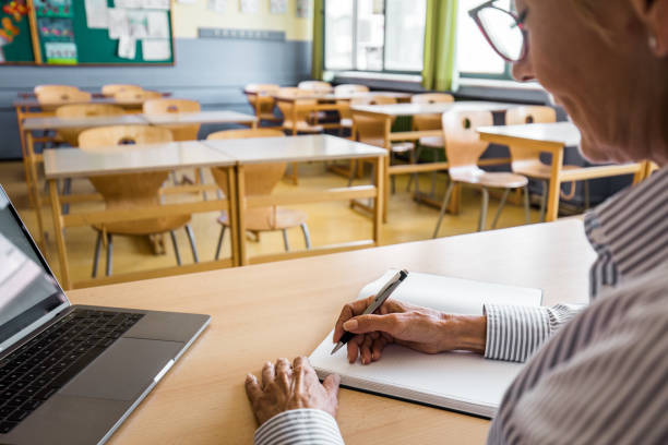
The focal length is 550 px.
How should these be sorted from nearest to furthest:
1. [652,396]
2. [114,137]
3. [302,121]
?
[652,396] < [114,137] < [302,121]

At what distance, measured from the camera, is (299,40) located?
7.64 m

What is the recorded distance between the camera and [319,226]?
397cm

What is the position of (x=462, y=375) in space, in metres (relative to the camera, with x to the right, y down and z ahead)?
(0.16, 0.19, 0.69)

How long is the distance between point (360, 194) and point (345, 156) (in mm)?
216

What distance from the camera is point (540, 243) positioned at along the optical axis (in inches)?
46.9

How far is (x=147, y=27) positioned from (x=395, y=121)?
324cm

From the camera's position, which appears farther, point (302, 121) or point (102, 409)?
point (302, 121)

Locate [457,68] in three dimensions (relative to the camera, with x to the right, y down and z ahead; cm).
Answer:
(121, -150, 532)

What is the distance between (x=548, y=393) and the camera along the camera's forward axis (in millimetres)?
338

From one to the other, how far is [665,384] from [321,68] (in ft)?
25.0

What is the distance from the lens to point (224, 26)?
715 cm

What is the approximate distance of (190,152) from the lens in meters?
2.53

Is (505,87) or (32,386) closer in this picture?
(32,386)

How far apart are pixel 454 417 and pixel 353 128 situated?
442 centimetres

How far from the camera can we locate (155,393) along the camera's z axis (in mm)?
663

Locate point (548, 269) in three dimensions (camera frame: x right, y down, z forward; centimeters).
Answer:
(41, 9, 104)

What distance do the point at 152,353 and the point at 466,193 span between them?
4566mm

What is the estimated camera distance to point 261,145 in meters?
2.71

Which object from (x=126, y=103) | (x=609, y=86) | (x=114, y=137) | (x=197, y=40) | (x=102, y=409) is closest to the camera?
(x=609, y=86)

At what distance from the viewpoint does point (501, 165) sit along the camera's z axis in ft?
16.6

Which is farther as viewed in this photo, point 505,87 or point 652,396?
point 505,87

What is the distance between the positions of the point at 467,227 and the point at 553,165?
1.31 m
